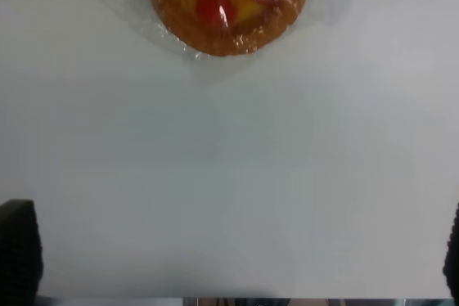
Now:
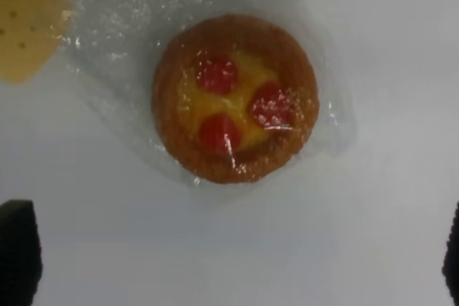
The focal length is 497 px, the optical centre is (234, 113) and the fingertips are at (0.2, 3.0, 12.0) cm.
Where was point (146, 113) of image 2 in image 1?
out of view
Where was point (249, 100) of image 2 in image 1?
out of view
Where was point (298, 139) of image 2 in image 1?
[292, 10]
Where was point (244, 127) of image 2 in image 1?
[238, 0]
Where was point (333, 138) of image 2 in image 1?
[325, 7]
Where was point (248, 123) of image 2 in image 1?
out of view
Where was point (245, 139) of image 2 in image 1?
[240, 12]
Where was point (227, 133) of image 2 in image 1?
[222, 7]
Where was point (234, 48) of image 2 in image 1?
out of view
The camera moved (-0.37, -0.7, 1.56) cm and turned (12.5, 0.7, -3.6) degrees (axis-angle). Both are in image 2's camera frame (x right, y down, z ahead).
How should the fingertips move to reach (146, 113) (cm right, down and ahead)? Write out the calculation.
In image 1: out of view, so can't triangulate
Estimated depth ≈ 24.3 cm
Right of the camera = (x - centre x) × depth / focal length = (146 - 234) × 24.3 / 497 = -4.3 cm
Down from the camera = (y - centre y) × depth / focal length = (113 - 113) × 24.3 / 497 = 0.0 cm
Offset = (right, down, depth) - fingertips = (-4.3, 0.0, 24.3) - (0.2, 3.0, 12.0) = (-4.5, -3.0, 12.3) cm
Between the fingers? no
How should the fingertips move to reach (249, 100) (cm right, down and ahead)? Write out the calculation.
In image 1: out of view, so can't triangulate
Estimated depth ≈ 21.0 cm
Right of the camera = (x - centre x) × depth / focal length = (249 - 234) × 21.0 / 497 = 0.6 cm
Down from the camera = (y - centre y) × depth / focal length = (100 - 113) × 21.0 / 497 = -0.5 cm
Offset = (right, down, depth) - fingertips = (0.6, -0.5, 21.0) - (0.2, 3.0, 12.0) = (0.4, -3.5, 9.0) cm
Between the fingers? no
